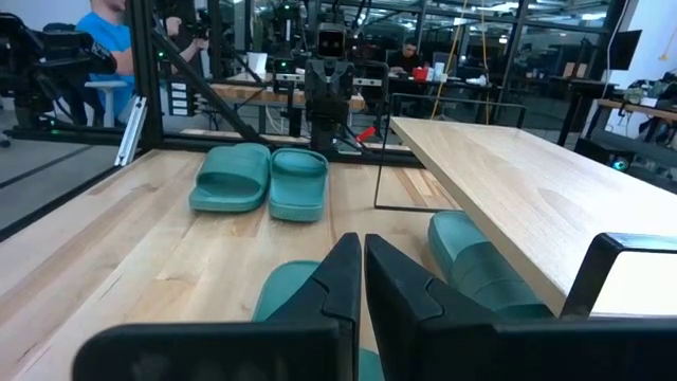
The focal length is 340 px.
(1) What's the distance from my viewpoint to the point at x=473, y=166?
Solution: 30.4 cm.
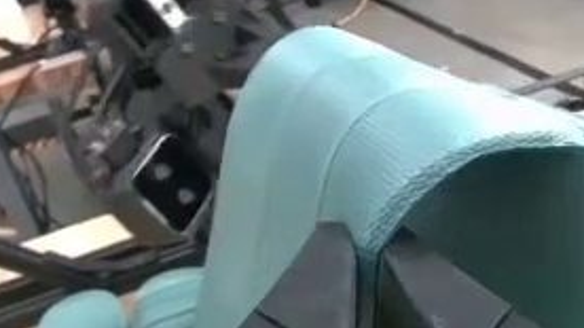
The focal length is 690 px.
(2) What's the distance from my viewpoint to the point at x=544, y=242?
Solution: 12.6 cm.
